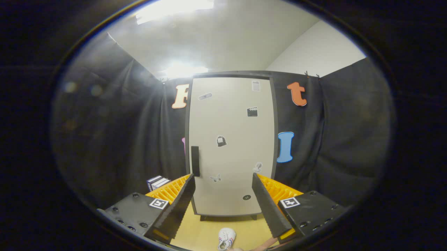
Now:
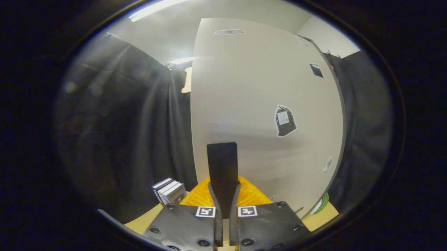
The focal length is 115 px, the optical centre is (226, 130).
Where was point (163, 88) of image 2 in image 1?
[157, 101]
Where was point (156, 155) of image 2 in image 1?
[148, 157]
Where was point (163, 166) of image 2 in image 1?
[153, 167]
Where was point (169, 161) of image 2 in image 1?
[158, 163]
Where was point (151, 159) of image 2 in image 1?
[144, 159]
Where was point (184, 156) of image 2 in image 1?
[170, 159]
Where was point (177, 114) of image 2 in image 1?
[166, 126]
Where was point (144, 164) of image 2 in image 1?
[139, 164]
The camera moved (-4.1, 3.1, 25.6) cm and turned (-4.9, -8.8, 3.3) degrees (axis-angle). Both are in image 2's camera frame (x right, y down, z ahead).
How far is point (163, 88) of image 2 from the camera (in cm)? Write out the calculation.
Match in image 1: (157, 101)
Lens distortion: too large to triangulate
Depth ≈ 79.8 cm
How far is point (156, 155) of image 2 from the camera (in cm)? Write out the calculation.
Match in image 1: (148, 157)
Lens distortion: too large to triangulate
Depth ≈ 72.2 cm
